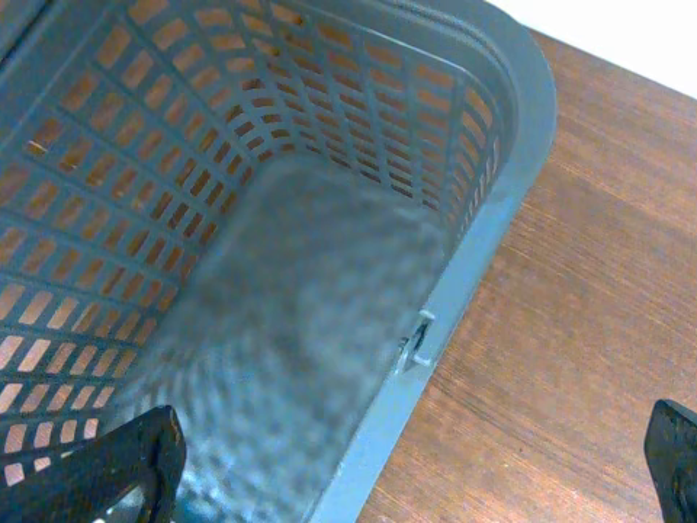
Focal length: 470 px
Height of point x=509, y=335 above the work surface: 0.00 metres.
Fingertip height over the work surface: 0.38 metres.
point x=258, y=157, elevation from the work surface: 0.05 metres.
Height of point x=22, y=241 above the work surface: 0.22 metres.
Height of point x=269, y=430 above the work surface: 0.03 metres.
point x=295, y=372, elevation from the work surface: 0.03 metres.
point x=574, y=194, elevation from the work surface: 0.00 metres.
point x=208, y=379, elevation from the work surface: 0.03 metres.
